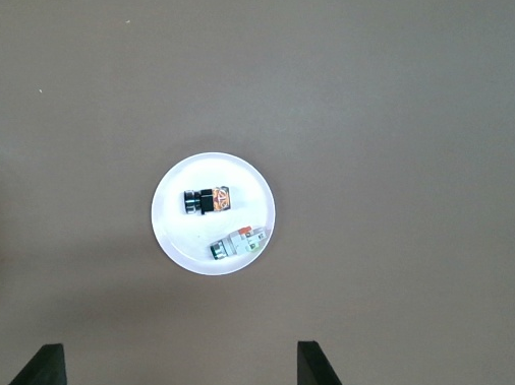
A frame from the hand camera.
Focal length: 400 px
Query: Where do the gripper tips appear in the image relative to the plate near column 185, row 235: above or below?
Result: below
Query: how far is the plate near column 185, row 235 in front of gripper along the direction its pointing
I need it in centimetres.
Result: approximately 43.9 cm
